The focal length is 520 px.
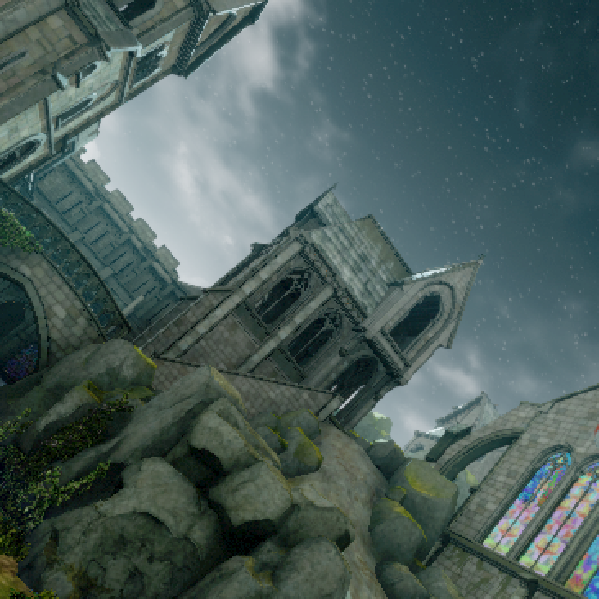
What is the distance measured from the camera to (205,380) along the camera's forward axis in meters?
19.5

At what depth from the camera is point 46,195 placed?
131 ft

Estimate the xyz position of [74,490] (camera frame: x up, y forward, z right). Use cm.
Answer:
(-641, 1706, -753)

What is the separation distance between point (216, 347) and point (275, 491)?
14.4m

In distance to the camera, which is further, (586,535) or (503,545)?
(503,545)

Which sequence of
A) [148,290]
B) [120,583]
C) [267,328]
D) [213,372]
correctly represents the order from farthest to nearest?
[148,290]
[267,328]
[213,372]
[120,583]

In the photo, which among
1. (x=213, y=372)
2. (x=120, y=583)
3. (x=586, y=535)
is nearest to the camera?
(x=120, y=583)

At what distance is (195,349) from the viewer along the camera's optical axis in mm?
28271

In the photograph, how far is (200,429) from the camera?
1681 centimetres

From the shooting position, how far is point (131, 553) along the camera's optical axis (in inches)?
552

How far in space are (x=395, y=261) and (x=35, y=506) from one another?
88.4ft

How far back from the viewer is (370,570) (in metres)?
20.2

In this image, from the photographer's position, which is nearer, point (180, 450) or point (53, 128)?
point (180, 450)

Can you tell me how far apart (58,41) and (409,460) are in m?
25.1

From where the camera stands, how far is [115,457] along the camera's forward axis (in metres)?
17.6

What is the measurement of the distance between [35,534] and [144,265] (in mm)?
33443

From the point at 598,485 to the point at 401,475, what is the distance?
42.9 feet

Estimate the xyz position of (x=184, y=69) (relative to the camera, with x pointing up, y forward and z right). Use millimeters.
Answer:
(12720, 29796, -6463)

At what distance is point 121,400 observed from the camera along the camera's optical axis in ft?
64.2

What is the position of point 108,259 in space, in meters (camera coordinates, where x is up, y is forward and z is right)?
(3.29, 44.57, -16.28)

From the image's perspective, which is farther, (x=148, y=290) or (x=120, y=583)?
(x=148, y=290)

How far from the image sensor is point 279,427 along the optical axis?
25899mm

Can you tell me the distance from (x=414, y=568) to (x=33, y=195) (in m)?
34.5
